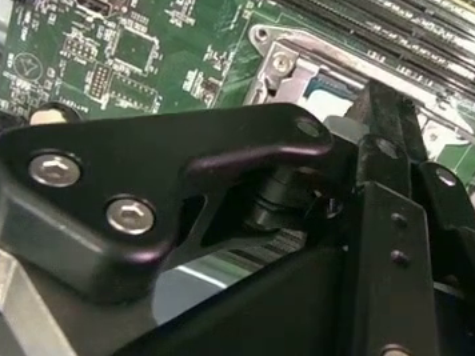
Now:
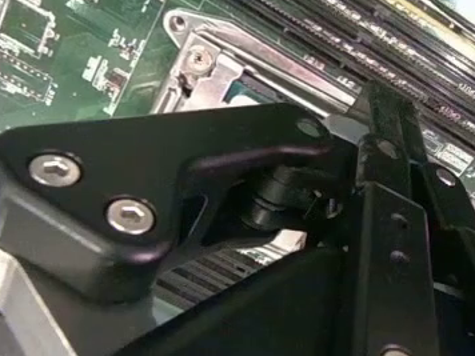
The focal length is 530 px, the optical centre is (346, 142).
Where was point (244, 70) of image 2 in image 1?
[320, 69]
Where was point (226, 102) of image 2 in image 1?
[304, 97]
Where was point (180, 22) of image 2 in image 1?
[263, 34]
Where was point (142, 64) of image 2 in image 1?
[232, 72]
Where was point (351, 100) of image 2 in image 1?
[409, 86]
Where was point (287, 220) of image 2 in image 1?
on the gripper
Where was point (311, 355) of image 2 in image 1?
on the gripper
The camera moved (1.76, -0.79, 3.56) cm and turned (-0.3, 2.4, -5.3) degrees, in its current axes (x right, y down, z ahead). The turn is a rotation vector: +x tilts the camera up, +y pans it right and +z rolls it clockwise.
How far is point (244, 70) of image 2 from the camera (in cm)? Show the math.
Same point in image 1: (320, 69)
Lens distortion: small
With the camera's turn undone = (320, 69) rotated by (0.3, -2.4, 5.3) degrees = (305, 63)
Parallax in x = 305 − 244 = 61 px
Pixels from centre = 305 − 346 = -41 px
Depth = (focal length × move right − pixels from centre × move ahead) ÷ parallax = (530 × 1.76 − (-41) × 3.56) ÷ 61 = (932.8 − (-145.96)) ÷ 61 = 1078.76 ÷ 61 = 17.7 cm
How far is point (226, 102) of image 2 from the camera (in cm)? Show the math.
Same point in image 1: (304, 97)
Lens distortion: small
With the camera's turn undone = (304, 97) rotated by (0.3, -2.4, 5.3) degrees = (286, 89)
Parallax in x = 286 − 226 = 60 px
Pixels from centre = 286 − 346 = -60 px
Depth = (focal length × move right − pixels from centre × move ahead) ÷ parallax = (530 × 1.76 − (-60) × 3.56) ÷ 60 = (932.8 − (-213.6)) ÷ 60 = 1146.4 ÷ 60 = 19.1 cm
